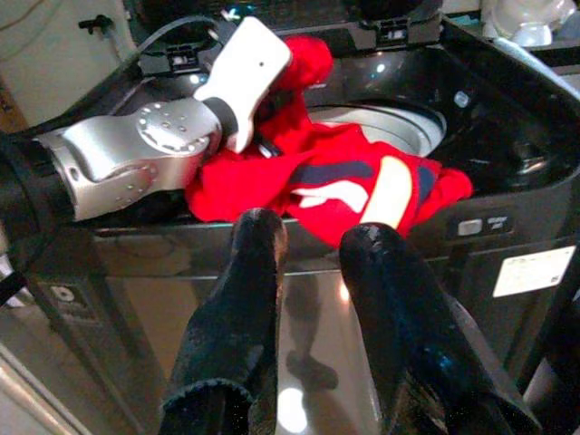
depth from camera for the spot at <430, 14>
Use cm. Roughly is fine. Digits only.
53
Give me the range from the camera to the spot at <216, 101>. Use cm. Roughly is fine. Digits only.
30
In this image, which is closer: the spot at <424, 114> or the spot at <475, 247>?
spot at <475, 247>
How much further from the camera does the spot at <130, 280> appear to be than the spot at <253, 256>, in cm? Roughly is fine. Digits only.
23
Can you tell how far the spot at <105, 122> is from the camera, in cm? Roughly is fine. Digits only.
24
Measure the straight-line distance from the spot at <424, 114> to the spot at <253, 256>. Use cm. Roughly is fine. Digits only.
53
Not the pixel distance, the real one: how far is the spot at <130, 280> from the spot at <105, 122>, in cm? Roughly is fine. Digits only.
13
